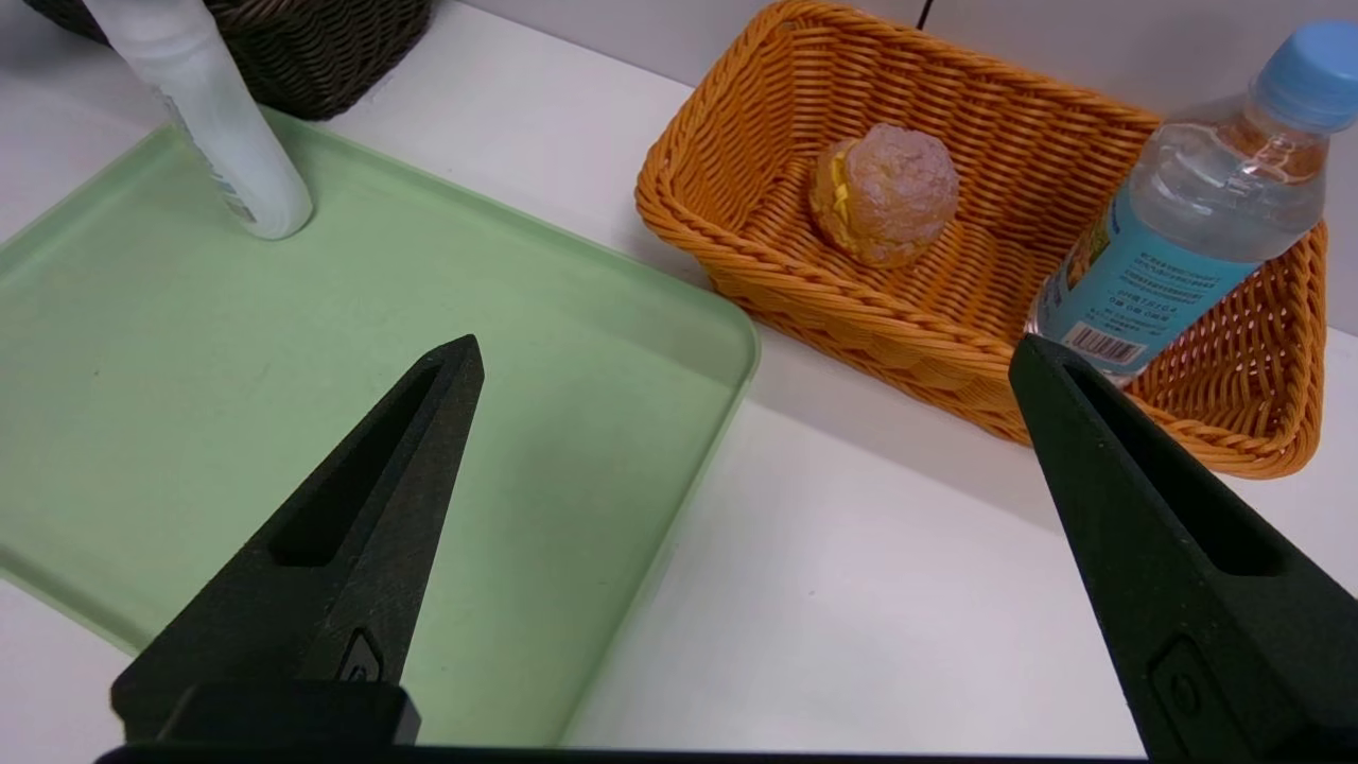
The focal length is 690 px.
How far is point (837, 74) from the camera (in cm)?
39.4
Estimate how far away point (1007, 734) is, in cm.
28.0
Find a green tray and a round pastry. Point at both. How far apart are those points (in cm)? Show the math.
Green tray: pixel (319, 351), depth ≈ 34.6 cm
Round pastry: pixel (883, 194), depth ≈ 34.6 cm
Difference in the image plane ≈ 29.5 cm
Depth difference = 34.6 - 34.6 = 0.0 cm
Distance = sqrt(difference in the image plane^2 + depth difference^2) = sqrt(29.5^2 + 0.0^2) = 29.5 cm
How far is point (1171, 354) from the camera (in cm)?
34.7
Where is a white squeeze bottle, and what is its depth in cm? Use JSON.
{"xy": [208, 117], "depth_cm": 31.0}
